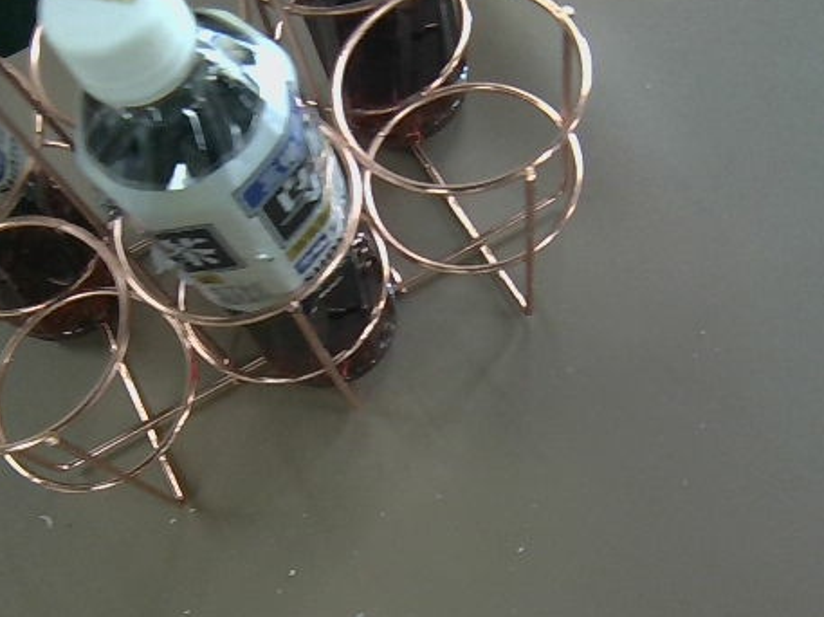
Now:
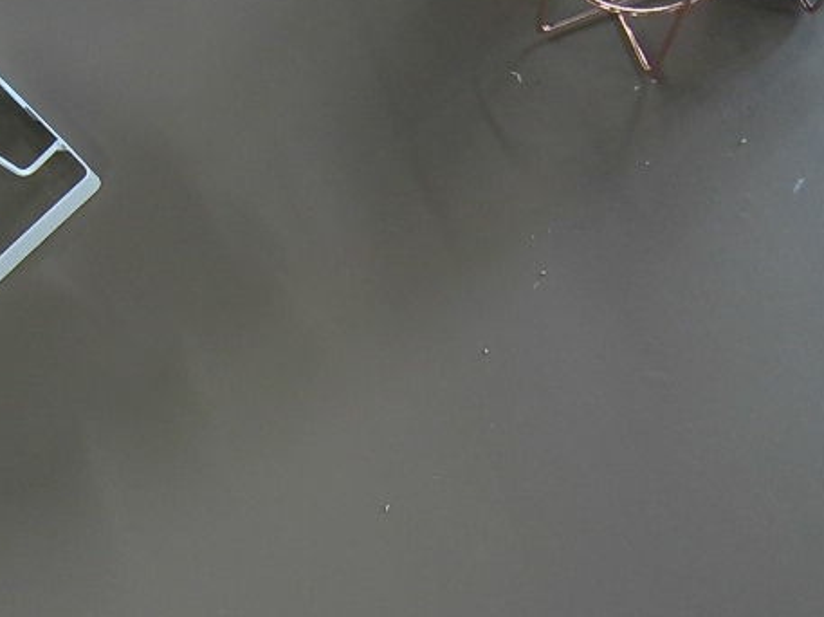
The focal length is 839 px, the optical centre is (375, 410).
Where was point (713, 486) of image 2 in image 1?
out of view
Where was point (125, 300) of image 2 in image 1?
out of view
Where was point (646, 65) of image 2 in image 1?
[178, 493]
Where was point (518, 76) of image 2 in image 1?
[49, 520]
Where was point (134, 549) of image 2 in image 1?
out of view
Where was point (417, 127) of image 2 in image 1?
out of view
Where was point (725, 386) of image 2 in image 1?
out of view
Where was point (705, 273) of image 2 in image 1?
out of view
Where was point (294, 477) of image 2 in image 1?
out of view
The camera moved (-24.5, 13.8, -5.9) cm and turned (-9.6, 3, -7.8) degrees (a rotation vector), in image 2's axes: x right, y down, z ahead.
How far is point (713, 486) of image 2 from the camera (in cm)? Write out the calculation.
In image 1: out of view, so can't triangulate
Depth by eye ~ 39.9 cm
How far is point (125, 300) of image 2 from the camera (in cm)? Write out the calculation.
In image 1: out of view, so can't triangulate
Depth by eye ~ 43.6 cm
